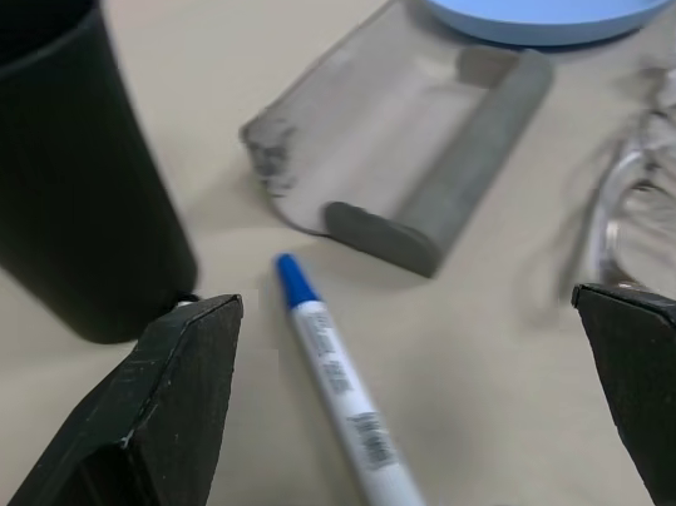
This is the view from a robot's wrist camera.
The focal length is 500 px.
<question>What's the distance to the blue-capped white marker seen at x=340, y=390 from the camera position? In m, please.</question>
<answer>0.148 m</answer>
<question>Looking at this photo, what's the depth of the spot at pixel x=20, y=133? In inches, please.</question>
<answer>4.7 in</answer>
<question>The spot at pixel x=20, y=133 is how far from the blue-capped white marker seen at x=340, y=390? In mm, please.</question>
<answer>107 mm</answer>
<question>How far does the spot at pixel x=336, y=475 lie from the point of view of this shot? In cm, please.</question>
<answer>14.6 cm</answer>
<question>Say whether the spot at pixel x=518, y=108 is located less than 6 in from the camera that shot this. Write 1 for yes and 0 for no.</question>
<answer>0</answer>
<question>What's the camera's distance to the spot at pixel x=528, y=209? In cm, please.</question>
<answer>21.1 cm</answer>
